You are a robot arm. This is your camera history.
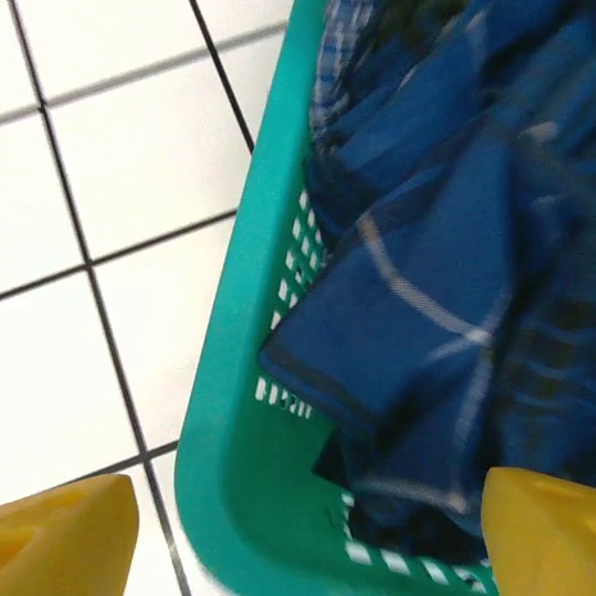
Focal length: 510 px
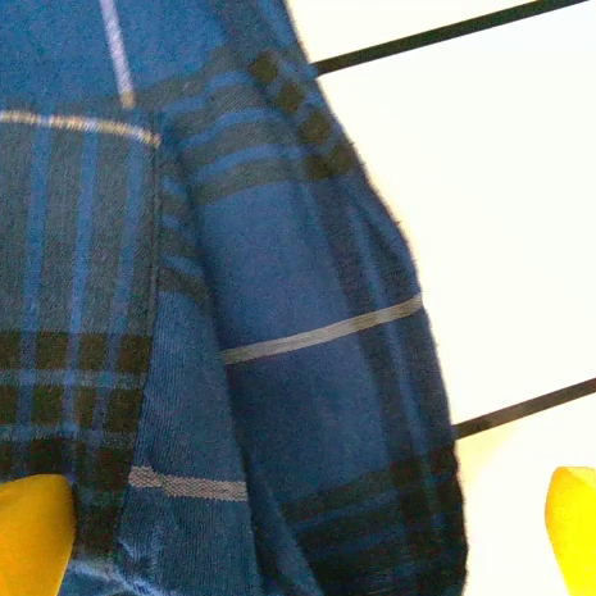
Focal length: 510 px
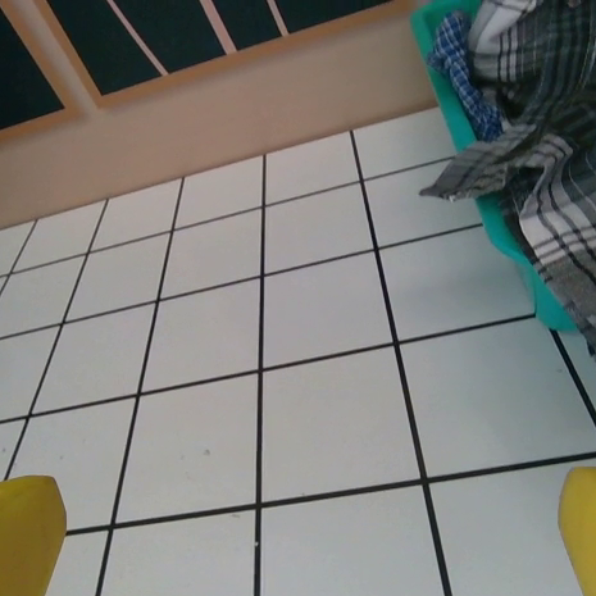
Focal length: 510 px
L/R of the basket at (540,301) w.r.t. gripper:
right
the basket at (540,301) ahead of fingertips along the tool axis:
20.9cm
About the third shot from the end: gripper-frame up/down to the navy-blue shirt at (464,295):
up 2.5cm
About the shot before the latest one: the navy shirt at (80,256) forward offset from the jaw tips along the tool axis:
3.8cm
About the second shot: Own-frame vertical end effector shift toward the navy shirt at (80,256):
up
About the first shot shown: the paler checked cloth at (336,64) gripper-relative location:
right 0.9cm, then up 7.2cm, then forward 9.3cm
